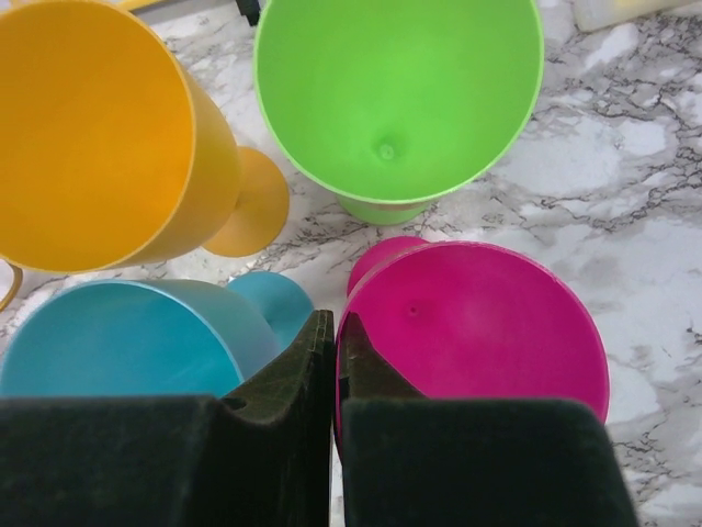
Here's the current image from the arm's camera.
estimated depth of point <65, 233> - 0.160 m.
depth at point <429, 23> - 0.161 m.
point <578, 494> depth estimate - 0.028 m.
